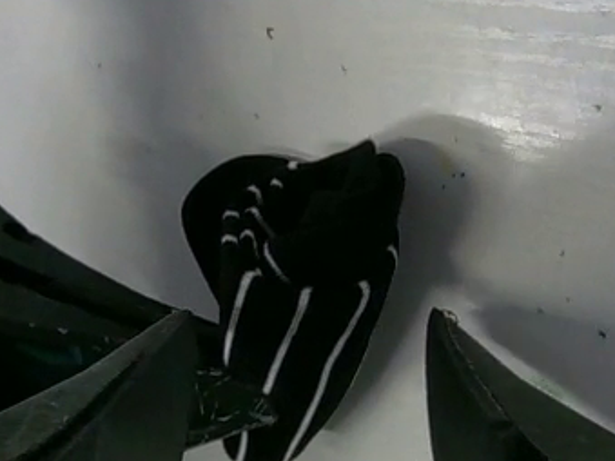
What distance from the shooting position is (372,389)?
0.612 ft

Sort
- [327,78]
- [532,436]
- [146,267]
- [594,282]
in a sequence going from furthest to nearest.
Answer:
[146,267] → [327,78] → [594,282] → [532,436]

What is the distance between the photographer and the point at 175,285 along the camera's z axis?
248 mm

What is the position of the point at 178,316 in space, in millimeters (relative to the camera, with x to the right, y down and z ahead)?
(-25, 17, 141)

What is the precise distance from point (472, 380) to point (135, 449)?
5.1 cm

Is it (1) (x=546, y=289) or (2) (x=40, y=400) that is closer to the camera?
(2) (x=40, y=400)

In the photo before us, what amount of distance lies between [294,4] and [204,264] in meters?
0.079

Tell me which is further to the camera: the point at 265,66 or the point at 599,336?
the point at 265,66

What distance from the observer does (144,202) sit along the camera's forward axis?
9.70 inches

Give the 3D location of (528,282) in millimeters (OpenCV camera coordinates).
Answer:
(44, 10, 140)

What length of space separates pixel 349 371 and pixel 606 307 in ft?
0.212

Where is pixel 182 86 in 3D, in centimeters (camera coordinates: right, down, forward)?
(-3.6, -4.1, 20.7)

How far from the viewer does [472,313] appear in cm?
15.3

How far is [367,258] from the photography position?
0.153 metres

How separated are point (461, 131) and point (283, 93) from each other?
0.053 metres

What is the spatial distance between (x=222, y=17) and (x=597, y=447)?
14.3 centimetres

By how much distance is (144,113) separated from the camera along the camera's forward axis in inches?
8.97

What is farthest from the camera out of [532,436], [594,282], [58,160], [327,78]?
[58,160]

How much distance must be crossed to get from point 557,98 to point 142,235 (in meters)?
0.168

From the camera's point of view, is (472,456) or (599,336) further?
(599,336)

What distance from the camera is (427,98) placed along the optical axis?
145mm

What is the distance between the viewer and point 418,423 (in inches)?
6.99

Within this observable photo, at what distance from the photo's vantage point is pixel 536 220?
13.5 cm
